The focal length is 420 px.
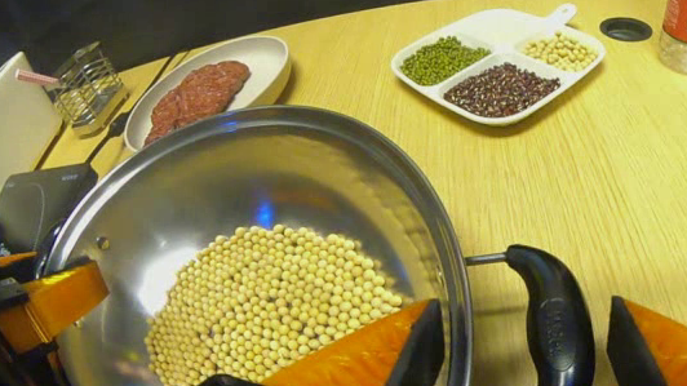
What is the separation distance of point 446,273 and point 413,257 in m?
0.050

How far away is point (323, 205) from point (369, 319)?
0.078 meters

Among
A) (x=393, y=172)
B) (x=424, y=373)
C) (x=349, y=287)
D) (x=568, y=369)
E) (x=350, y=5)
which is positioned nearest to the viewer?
(x=568, y=369)

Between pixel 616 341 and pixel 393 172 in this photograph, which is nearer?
pixel 616 341

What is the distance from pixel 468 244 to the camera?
0.226 meters

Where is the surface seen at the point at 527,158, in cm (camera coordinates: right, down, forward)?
(12.0, -2.5, 25.0)

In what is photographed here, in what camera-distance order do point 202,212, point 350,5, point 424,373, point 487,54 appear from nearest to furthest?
1. point 424,373
2. point 202,212
3. point 487,54
4. point 350,5

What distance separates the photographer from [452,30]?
0.371 meters

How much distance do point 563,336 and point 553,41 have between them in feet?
1.021

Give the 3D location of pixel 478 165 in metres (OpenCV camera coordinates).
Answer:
(0.089, -0.020, 0.262)

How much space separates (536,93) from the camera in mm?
271

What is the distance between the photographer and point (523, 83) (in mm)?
283

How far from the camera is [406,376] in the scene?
0.106 m

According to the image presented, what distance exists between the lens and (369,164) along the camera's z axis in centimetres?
19.8

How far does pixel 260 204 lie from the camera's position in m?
0.267

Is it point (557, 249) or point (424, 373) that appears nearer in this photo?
point (424, 373)

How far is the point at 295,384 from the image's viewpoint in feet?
0.346

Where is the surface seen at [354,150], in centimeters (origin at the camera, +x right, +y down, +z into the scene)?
(0.5, -2.3, 20.4)

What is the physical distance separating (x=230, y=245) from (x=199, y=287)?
38 millimetres

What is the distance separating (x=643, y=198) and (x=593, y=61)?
0.490 ft

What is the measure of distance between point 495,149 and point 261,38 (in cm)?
34.3

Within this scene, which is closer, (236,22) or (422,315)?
(422,315)

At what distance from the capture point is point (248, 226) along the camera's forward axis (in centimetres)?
27.1
